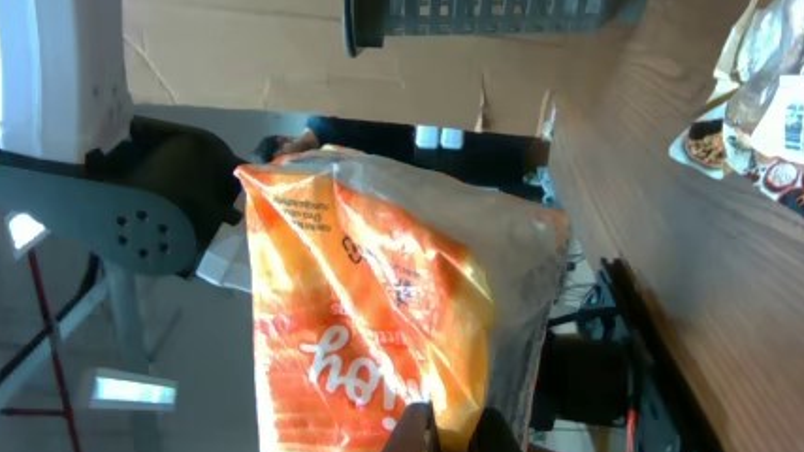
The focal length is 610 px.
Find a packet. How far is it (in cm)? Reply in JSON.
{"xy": [409, 262], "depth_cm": 9.9}
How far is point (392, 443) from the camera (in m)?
0.078
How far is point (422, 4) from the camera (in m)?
0.553
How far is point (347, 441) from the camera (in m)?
0.109
